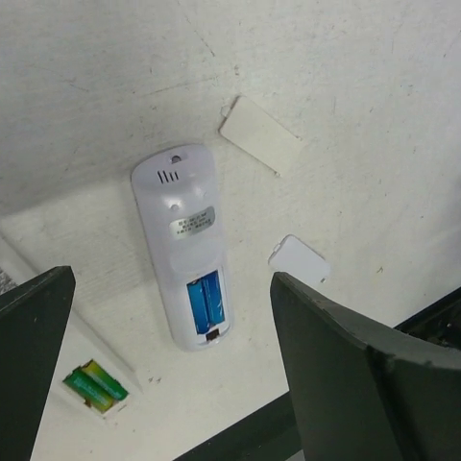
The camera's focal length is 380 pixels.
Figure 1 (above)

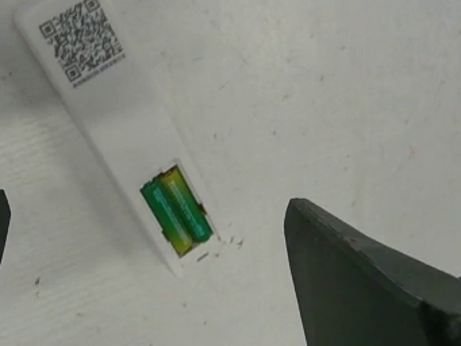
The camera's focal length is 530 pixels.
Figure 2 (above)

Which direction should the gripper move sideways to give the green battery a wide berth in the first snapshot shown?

Right

